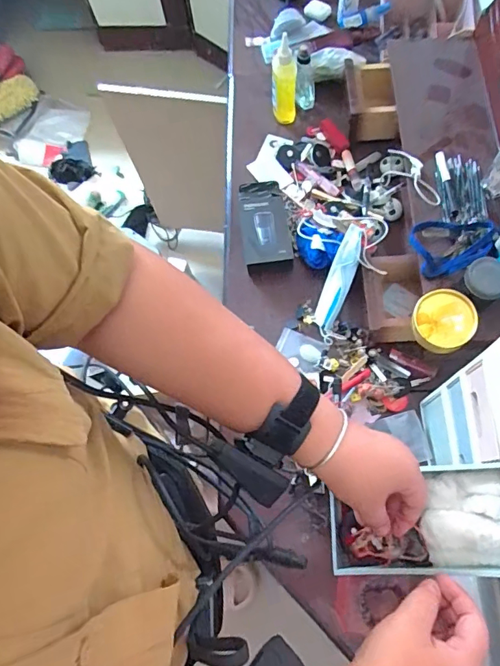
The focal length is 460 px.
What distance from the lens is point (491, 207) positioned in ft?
2.312

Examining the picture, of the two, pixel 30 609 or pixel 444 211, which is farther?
pixel 444 211

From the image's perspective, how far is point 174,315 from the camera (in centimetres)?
35.0

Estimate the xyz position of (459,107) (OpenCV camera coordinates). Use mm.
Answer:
(363, -390, 761)

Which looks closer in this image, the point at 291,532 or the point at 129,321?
the point at 129,321

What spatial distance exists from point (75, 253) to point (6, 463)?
156mm

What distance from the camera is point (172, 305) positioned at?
1.150ft

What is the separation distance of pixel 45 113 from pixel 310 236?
1481 mm

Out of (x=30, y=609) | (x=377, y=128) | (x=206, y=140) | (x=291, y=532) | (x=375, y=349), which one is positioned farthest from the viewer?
(x=206, y=140)

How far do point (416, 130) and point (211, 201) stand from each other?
0.826m

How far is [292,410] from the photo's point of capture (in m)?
0.363

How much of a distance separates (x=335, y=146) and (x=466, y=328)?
18.35 inches

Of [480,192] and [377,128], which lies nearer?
[480,192]

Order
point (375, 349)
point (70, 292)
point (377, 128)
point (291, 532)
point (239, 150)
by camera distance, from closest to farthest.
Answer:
point (70, 292) → point (291, 532) → point (375, 349) → point (377, 128) → point (239, 150)

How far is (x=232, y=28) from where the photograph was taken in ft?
3.472

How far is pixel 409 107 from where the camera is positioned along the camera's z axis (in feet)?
2.573

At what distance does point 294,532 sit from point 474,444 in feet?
0.974

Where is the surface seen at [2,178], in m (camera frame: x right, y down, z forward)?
(-0.130, -0.082, 0.253)

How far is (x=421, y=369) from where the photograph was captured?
706 mm

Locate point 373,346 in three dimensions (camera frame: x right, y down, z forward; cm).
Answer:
(20.0, 2.2, 72.6)

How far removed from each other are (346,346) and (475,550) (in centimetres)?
36.7

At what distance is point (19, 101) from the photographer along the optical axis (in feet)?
5.774

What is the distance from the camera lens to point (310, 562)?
637mm
